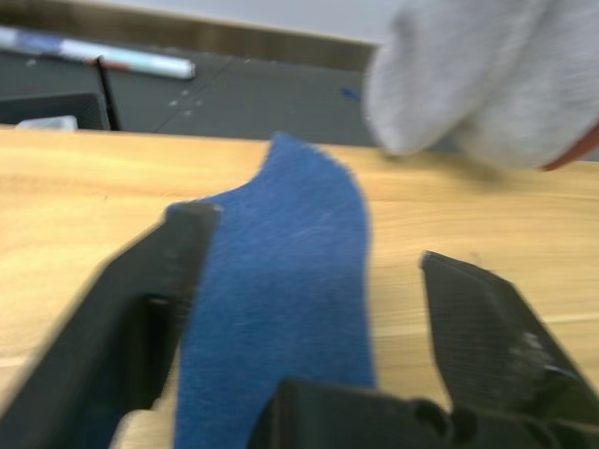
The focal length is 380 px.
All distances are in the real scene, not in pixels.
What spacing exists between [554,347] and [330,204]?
0.138 m

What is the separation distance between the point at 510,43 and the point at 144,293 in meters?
0.153

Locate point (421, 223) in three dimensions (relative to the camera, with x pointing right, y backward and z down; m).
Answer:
(0.065, -0.208, 0.000)

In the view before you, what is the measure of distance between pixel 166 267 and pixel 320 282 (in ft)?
0.361

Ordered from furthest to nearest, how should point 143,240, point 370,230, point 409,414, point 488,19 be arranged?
1. point 370,230
2. point 488,19
3. point 143,240
4. point 409,414

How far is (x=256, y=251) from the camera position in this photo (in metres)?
0.177

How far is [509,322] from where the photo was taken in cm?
7.2

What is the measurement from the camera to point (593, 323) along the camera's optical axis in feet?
0.616

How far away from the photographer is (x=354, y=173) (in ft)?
0.726

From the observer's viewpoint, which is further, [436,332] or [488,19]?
[488,19]

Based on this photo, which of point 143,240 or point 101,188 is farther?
point 101,188

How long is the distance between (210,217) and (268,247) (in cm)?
8.9

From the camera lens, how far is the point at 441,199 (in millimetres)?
217

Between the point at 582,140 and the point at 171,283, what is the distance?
177mm

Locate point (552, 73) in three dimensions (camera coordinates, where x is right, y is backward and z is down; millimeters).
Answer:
(99, -149, -59)

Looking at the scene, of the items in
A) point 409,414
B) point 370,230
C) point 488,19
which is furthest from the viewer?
point 370,230

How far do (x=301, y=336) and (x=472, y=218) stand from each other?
0.393 feet

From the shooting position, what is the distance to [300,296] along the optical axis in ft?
0.551

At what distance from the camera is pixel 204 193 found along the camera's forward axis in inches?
7.95

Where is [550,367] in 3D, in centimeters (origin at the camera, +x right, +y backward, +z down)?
(4.2, -6.4, 2.4)

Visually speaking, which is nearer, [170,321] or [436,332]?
[170,321]

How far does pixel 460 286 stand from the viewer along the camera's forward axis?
8.7 cm

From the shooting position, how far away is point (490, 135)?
7.16 inches
